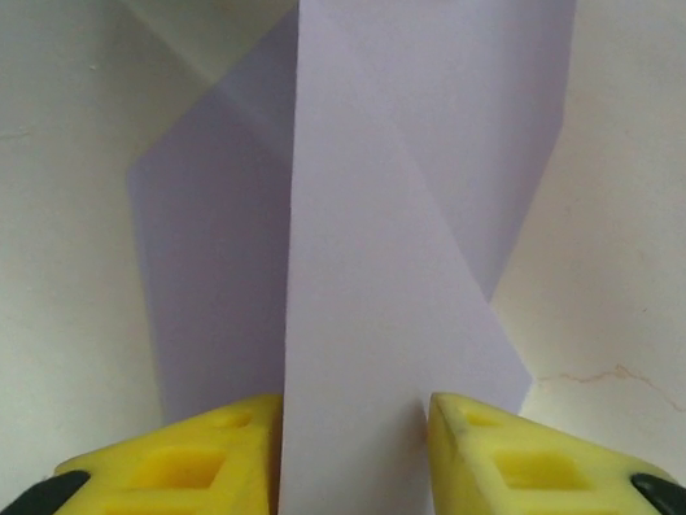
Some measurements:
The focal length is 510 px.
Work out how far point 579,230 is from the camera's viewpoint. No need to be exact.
Approximately 16 cm.
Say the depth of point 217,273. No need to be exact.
Approximately 13 cm.
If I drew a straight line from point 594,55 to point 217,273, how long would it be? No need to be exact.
Approximately 17 cm.
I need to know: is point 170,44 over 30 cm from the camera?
No.
